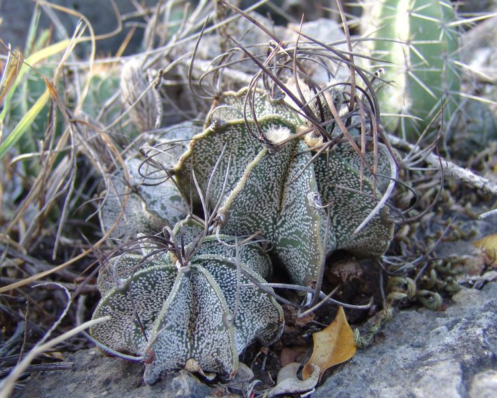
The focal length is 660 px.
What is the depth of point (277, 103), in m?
0.320
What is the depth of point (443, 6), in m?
0.391
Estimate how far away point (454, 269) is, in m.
0.349
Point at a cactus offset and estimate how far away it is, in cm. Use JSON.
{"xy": [187, 308], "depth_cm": 28.7}
